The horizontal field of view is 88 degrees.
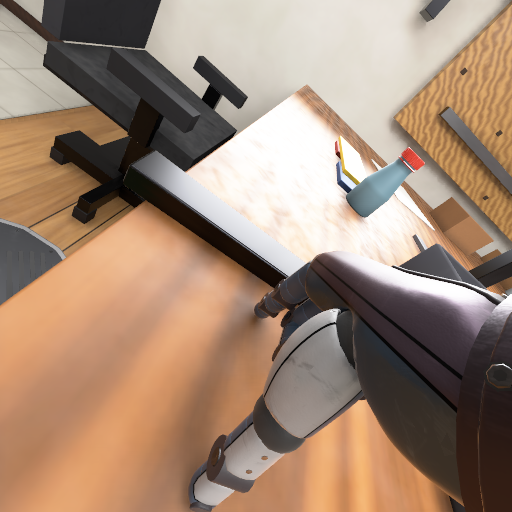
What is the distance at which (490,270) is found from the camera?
22.73 inches

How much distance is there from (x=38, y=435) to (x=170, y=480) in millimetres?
50

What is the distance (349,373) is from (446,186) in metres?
2.071

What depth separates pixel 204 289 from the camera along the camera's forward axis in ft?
0.558

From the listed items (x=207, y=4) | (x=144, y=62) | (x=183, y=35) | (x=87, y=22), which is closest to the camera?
(x=87, y=22)

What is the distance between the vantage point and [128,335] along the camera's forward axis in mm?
125

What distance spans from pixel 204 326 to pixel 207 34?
191.3 centimetres

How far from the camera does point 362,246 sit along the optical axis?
411 mm

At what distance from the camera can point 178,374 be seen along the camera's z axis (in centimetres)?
12.9

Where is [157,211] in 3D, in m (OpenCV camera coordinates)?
(-0.069, -0.031, 0.185)

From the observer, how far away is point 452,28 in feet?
4.233

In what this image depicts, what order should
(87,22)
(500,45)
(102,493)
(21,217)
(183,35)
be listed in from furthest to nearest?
(183,35), (500,45), (21,217), (87,22), (102,493)

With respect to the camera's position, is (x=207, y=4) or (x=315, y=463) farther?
(x=207, y=4)

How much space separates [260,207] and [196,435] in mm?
213

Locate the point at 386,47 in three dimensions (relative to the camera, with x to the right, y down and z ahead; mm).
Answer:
(683, -1091, 1382)

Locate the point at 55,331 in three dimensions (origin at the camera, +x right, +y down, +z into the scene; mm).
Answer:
(-83, 31, 109)

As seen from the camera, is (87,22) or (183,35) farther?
(183,35)

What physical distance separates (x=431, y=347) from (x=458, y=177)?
198.7 centimetres

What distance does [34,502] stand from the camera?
0.081 metres

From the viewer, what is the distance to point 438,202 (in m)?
1.757

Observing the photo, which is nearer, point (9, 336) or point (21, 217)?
point (9, 336)

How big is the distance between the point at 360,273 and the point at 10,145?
5.204 feet

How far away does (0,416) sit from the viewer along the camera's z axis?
8.7 centimetres
